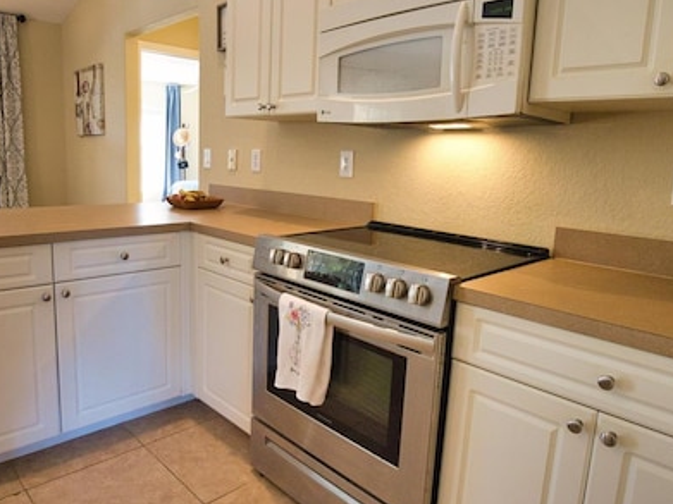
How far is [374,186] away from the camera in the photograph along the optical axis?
7.17 ft

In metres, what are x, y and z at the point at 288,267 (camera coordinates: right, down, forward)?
(-0.17, 0.05, 1.68)

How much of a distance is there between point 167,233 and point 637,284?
1.68 meters

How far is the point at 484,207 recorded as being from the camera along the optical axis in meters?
1.87

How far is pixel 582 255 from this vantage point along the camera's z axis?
1669mm

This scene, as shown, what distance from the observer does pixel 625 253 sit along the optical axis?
1.59 metres

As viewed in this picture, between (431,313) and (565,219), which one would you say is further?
(565,219)

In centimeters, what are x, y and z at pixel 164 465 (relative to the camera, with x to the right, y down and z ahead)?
(-69, 85, 197)

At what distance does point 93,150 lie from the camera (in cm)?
435

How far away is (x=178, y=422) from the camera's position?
228 cm

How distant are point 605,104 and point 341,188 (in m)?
1.12

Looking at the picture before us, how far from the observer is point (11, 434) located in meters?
1.79

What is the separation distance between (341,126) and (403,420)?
1.34 m

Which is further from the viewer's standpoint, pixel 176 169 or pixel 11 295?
pixel 176 169

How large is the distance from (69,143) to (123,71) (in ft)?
4.56

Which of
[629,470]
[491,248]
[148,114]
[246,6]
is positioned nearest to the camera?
[629,470]

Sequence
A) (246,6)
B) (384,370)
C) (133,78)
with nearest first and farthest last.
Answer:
(384,370) → (246,6) → (133,78)

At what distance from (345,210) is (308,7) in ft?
2.85

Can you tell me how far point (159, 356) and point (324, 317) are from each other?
1.03m

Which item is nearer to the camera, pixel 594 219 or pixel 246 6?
pixel 594 219

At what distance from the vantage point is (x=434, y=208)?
2.00 metres

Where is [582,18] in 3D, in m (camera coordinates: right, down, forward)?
(0.62, -0.60, 1.33)

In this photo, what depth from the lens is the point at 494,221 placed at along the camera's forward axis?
1.85 metres
